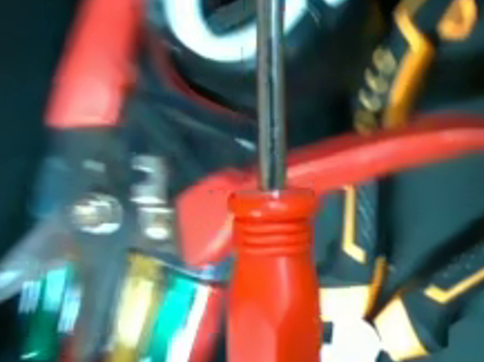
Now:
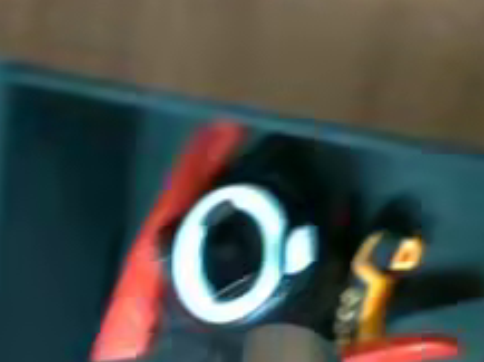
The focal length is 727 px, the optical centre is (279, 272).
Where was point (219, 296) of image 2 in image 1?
[225, 28]
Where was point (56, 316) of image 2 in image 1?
[5, 50]
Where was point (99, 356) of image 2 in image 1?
[55, 117]
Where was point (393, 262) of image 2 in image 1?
[442, 22]
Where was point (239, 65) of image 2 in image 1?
out of view
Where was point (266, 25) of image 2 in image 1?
out of view
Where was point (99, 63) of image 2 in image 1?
out of view
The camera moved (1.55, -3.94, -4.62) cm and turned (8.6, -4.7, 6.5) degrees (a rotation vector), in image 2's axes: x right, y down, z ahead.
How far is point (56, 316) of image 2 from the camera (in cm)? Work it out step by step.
Same point in image 1: (5, 50)
Lens distortion: small
With the camera's turn undone = (5, 50) rotated by (-8.6, 4.7, -6.5) degrees = (62, 196)
Shift in y = 196 - 316 = -120 px
Pixels from centre = 196 - 272 = -76 px
Depth = (focal length * move down - pixels from centre * move ahead) / shift = (727 * (-3.94) - (-76) * (-4.62)) / (-120) = (-2864.38 - 351.12) / (-120) = -3215.5 / (-120) = 26.8 cm
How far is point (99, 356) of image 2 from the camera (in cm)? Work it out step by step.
Same point in image 1: (55, 117)
Lens distortion: small
With the camera's turn undone = (55, 117) rotated by (-8.6, 4.7, -6.5) degrees = (113, 252)
Shift in y = 252 - 356 = -104 px
Pixels from centre = 252 - 272 = -20 px
Depth = (focal length * move down - pixels from centre * move ahead) / shift = (727 * (-3.94) - (-20) * (-4.62)) / (-104) = (-2864.38 - 92.4) / (-104) = -2956.78 / (-104) = 28.4 cm
